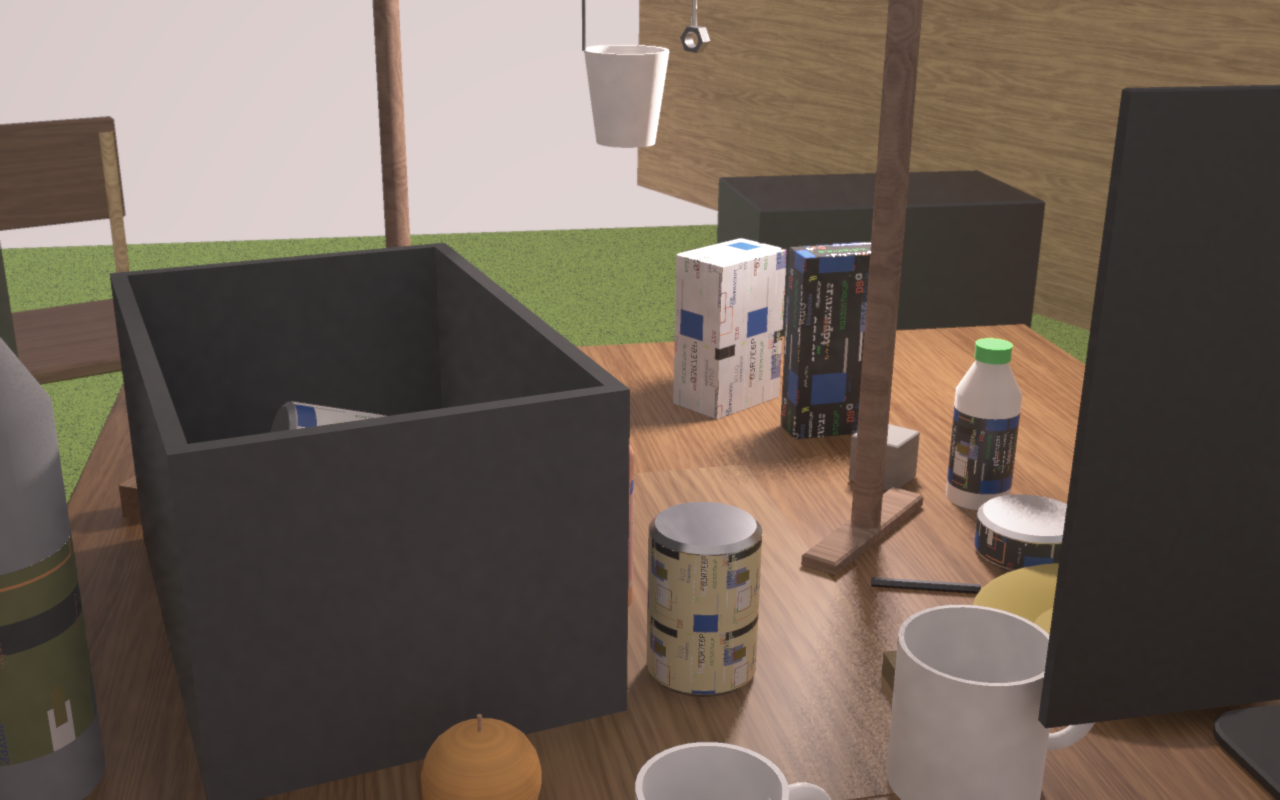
Roughly how far is the box at [728, 327] from the nut at [688, 41] in the actual scene? (in inches)
Answer:
13.3 in
Which would the camera see as farther away: the can at [703, 598] or the nut at [688, 41]?
Answer:
the nut
What distance is the bottle at [984, 428] from the camera at? (in inches)
Answer:
45.3 in
More than 20 in between the camera and the box at [728, 327]? Write 1 for yes and 0 for no.
Answer:
1
Need the farther of the point at [940, 419] and the point at [373, 401] from the camera.
Answer:
the point at [940, 419]
Distance, the bottle at [984, 428] to the point at [867, 480]? (in inches)
Answer:
5.0 in
Where along the depth axis is the point at [476, 763], counting from the camera? (in inches)
Answer:
28.9 in
